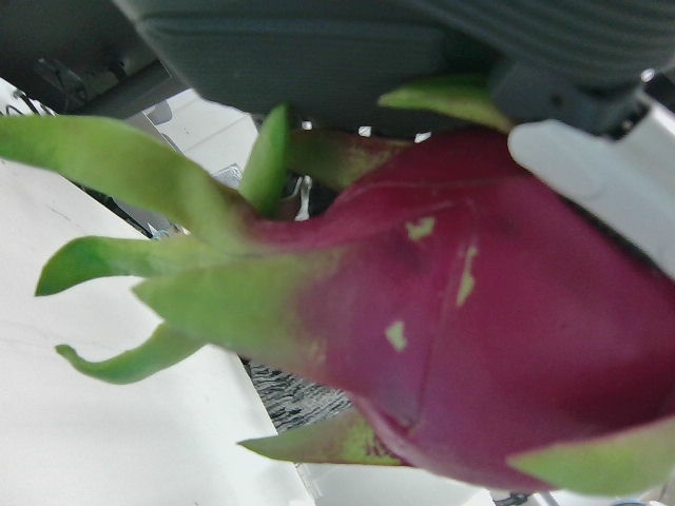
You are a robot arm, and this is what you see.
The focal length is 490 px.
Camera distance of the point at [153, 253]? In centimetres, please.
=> Depth: 13.0 centimetres.
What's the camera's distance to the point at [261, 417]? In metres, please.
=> The point at [261, 417] sits about 1.177 metres away.
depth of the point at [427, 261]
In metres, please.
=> That's 0.086 metres.
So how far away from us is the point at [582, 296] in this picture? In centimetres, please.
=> That's 7.9 centimetres.
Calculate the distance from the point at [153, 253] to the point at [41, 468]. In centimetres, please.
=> Around 39.9 centimetres.
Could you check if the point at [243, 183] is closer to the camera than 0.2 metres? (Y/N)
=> Y.
